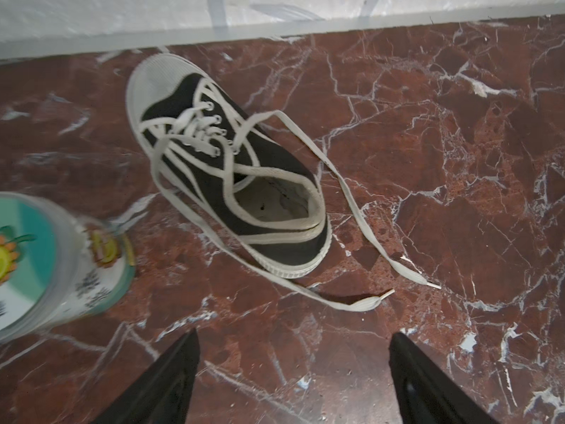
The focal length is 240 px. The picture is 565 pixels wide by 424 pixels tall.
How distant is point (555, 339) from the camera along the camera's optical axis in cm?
24.3

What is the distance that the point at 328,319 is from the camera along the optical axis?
0.233 meters

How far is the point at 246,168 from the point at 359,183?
133mm

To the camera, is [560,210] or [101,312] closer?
[101,312]

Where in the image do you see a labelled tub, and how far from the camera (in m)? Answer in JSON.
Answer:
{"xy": [28, 264], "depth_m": 0.148}

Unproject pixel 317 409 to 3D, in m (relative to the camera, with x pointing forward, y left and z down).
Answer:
(0.217, -0.032, 0.169)

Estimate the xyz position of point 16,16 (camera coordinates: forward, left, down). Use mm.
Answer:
(271, 287, -198)

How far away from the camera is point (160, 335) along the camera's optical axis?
0.222 m

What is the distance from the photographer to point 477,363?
0.233 meters

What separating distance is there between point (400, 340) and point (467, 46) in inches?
16.02

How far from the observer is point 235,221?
0.608 ft

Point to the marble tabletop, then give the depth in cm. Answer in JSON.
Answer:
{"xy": [469, 184], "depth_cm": 27.4}

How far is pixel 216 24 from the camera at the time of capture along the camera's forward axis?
313 mm

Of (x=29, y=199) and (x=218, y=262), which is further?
(x=218, y=262)

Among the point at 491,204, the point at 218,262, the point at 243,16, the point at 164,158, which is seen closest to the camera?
the point at 164,158

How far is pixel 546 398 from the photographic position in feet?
0.755

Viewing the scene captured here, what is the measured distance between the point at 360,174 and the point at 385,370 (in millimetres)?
188

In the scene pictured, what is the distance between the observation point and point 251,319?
230 mm

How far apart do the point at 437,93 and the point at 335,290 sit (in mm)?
268
